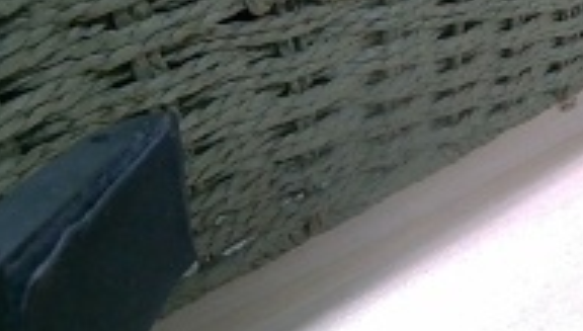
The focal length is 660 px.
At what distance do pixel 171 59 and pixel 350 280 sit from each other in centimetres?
7.2

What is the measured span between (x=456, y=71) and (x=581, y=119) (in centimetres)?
6.1

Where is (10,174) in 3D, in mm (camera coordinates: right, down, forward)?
(-48, 1, 126)

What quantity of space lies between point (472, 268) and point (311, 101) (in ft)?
0.20

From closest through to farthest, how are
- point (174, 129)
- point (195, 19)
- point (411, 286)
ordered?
point (174, 129)
point (195, 19)
point (411, 286)

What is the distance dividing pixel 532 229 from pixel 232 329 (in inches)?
3.25

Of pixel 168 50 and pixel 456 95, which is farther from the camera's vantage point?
pixel 456 95

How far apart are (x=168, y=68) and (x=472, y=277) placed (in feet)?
0.30

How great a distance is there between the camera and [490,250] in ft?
0.56

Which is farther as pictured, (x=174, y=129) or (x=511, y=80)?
(x=511, y=80)

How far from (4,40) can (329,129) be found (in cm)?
7.2

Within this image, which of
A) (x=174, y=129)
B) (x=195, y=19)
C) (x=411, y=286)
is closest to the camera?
(x=174, y=129)

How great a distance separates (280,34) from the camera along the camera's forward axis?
137 mm

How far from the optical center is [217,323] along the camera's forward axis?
161mm

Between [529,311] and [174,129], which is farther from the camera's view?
[529,311]

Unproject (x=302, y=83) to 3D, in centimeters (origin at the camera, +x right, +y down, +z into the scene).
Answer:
(0.3, -1.8, 14.7)

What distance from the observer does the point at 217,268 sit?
0.16 metres

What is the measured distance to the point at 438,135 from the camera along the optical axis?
18.2 centimetres

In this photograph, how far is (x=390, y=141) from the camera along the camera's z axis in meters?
0.17

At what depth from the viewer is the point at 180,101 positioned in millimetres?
135

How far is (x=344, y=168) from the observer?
16.9 centimetres

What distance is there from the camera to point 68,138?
128 mm

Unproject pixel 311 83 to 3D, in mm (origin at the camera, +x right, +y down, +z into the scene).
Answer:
(5, -18, 148)
